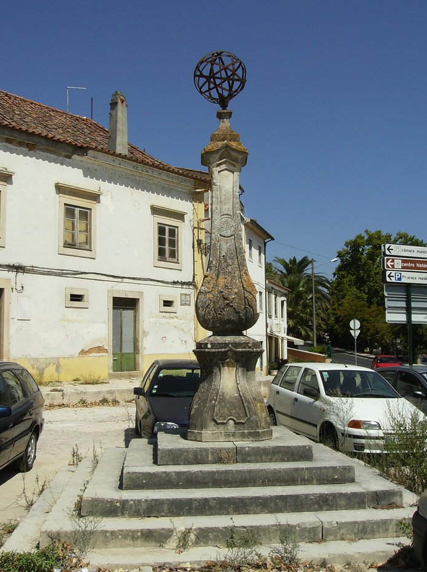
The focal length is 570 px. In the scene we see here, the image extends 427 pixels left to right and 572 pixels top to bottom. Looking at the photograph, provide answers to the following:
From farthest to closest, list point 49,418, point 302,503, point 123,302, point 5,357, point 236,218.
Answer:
point 123,302, point 5,357, point 49,418, point 236,218, point 302,503

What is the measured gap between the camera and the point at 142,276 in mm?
20965

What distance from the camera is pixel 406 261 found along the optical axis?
13.7 metres

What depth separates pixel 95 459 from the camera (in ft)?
22.9

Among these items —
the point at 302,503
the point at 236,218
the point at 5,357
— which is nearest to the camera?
the point at 302,503

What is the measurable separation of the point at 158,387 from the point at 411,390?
4.92 metres

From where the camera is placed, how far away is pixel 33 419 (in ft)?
26.9

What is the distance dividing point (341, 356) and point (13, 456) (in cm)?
4904

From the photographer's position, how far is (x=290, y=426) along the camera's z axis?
9872mm

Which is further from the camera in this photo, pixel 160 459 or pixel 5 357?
pixel 5 357

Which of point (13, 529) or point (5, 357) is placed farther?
point (5, 357)

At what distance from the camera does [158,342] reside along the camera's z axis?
70.2 feet

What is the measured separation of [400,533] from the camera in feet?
16.2

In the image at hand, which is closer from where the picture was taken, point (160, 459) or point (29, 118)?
point (160, 459)

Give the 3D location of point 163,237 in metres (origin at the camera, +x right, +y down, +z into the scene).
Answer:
(-1.89, -1.86, 21.85)

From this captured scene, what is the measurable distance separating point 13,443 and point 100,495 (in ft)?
8.52

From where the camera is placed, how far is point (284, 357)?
46.9 m

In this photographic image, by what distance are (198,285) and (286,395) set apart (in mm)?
12610

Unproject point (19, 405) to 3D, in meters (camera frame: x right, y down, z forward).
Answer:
(-2.57, 1.59, 7.63)

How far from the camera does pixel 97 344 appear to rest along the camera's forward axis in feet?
64.0

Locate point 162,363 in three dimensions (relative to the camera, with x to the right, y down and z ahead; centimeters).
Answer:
(-90, 137, 1020)

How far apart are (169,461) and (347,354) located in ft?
183

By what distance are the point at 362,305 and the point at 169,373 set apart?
47.8m
